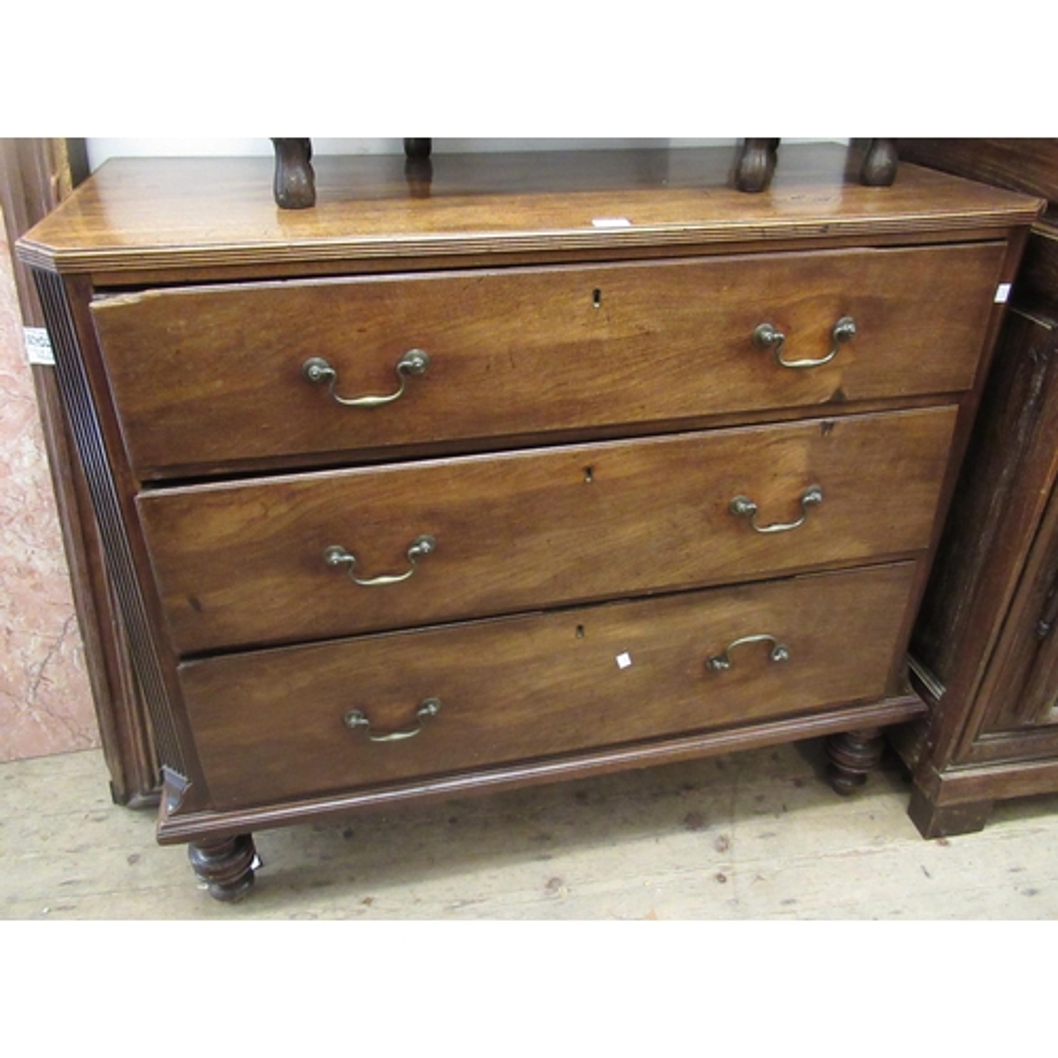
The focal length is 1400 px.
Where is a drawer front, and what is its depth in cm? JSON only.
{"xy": [532, 352], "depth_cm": 150.4}
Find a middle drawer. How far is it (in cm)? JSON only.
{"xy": [538, 527], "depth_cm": 161.0}
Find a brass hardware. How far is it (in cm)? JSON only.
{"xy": [331, 377], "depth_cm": 145.7}
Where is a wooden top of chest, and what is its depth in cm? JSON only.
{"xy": [485, 212], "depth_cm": 151.7}
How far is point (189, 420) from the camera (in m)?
1.455
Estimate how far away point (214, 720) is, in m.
1.644
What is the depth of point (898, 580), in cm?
179.3
